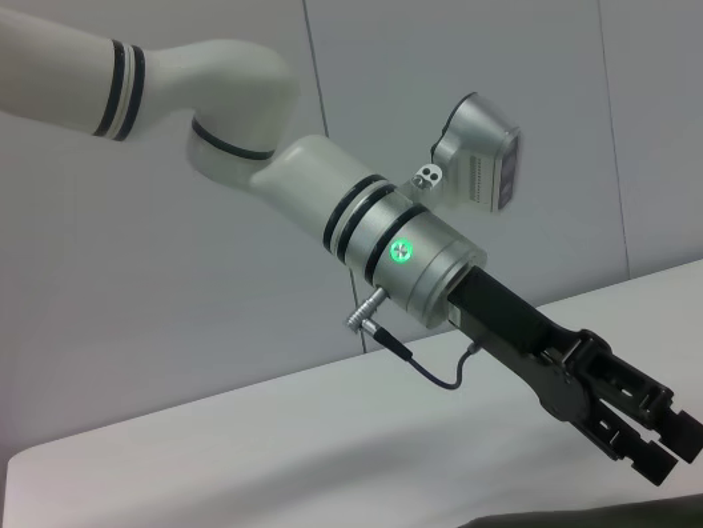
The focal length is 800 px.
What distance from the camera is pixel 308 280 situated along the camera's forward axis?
2.989ft

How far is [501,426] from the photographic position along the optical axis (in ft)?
2.158

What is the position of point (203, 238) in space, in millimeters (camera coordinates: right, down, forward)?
(-158, -28, 864)

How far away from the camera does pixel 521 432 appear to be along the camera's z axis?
0.638m

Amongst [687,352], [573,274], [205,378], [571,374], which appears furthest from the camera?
[573,274]

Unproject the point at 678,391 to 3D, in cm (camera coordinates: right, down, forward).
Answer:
(26.8, 10.4, 66.4)

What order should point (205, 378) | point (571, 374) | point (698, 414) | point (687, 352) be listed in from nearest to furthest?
point (571, 374) < point (698, 414) < point (687, 352) < point (205, 378)

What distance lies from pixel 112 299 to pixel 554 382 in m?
0.508

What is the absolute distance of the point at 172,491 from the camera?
2.131 feet

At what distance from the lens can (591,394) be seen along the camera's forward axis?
0.472 metres

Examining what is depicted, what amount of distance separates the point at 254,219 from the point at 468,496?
43.1 cm

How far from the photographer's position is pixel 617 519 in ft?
1.555

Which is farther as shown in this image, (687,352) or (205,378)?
(205,378)

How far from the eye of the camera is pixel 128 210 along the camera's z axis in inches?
32.75

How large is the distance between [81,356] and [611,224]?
669 mm

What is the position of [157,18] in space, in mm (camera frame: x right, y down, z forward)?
(-195, -248, 820)

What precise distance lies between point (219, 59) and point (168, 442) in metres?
0.393

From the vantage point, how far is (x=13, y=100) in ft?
1.527

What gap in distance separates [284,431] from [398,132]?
378 millimetres

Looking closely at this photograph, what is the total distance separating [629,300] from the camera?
960mm

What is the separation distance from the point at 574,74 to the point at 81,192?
0.603 m

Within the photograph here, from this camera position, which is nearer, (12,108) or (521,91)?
(12,108)

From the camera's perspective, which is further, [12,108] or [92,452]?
[92,452]
